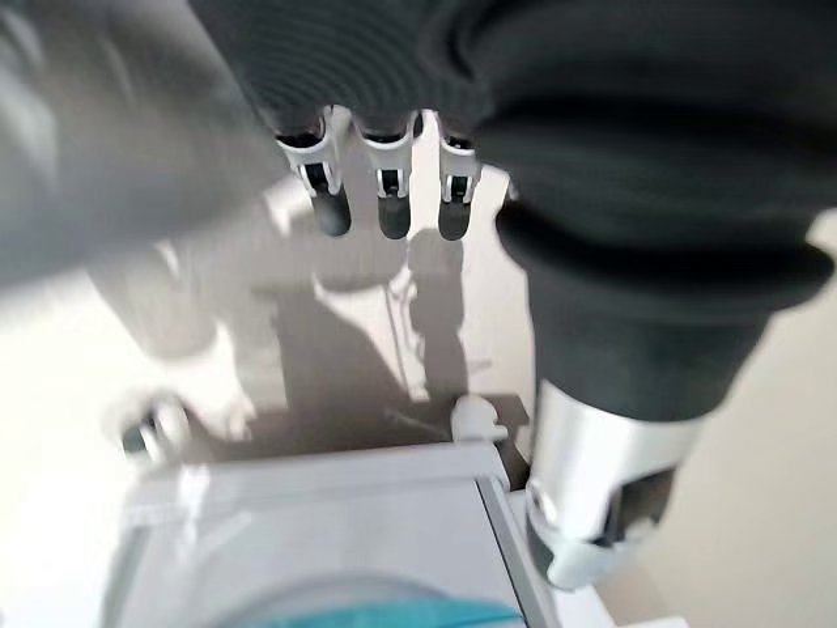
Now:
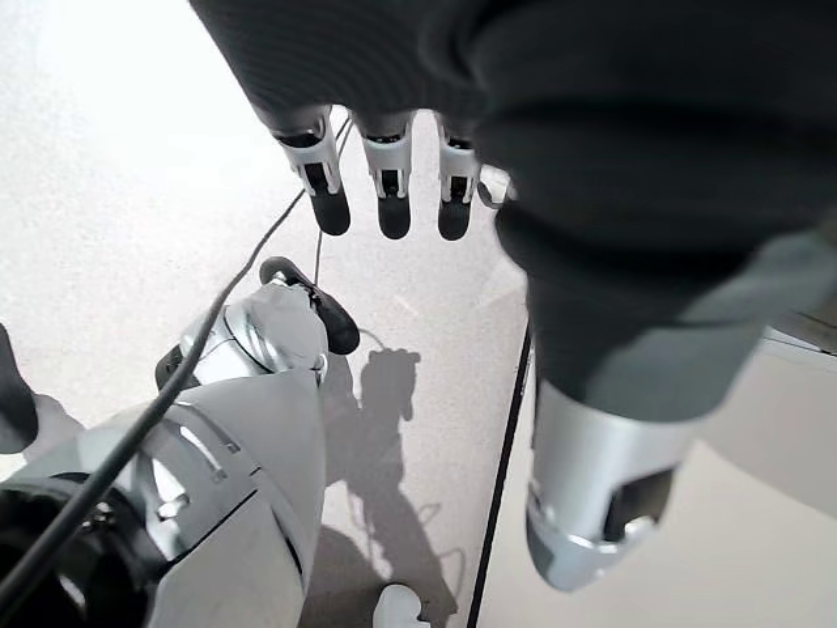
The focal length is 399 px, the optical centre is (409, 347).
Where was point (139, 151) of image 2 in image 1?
out of view
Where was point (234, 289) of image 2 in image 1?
hidden
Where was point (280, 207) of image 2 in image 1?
out of view
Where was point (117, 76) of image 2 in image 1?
out of view
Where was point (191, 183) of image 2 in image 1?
out of view
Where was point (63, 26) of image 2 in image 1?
out of view
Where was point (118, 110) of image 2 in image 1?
out of view
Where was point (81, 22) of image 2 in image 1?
out of view
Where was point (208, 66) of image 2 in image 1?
out of view
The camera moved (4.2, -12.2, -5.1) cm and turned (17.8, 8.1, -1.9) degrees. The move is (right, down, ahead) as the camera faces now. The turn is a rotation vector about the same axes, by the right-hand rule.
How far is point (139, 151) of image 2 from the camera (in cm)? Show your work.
Same point in image 1: out of view, so can't triangulate
Depth ~ 59.8 cm
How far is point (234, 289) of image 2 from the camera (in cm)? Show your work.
Same point in image 1: hidden, so can't triangulate
Depth ~ 66.9 cm
